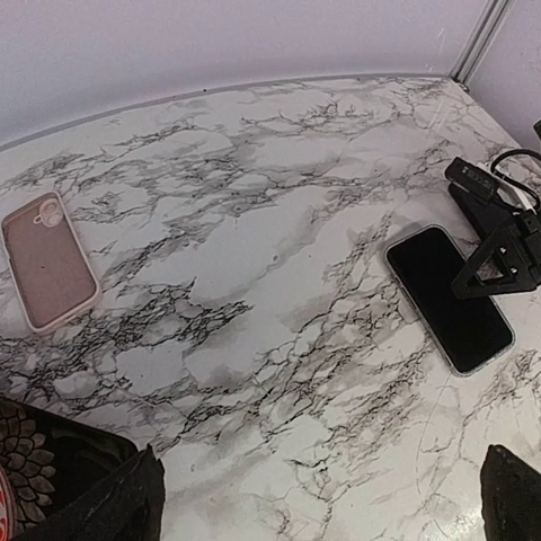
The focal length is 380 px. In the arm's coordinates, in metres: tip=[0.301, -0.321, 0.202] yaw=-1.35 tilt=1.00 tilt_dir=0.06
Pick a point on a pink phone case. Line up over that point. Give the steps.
Pink phone case: at (56, 284)
Where the gripper would land: (260, 481)
Offset right in the image ≈ -0.199 m
Offset up in the image ≈ 0.145 m
Image right, in the arm's axes = (cos(yaw), sin(yaw)) = (cos(-1.35), sin(-1.35)) = (0.219, -0.976)
Image up, in the arm's axes = (-sin(yaw), cos(yaw)) = (0.976, 0.219)
Move = offset right · image right + offset up · image up = -0.199 · (0.219, -0.976) + 0.145 · (0.976, 0.219) = (0.098, 0.226) m
Goal = tip + move = (0.301, -0.321) + (0.098, 0.226) = (0.399, -0.095) m
Length of the move = √(0.098² + 0.226²) = 0.246 m
Lined up to begin with (within 0.02 m)? 0.246 ≥ 0.02, so no
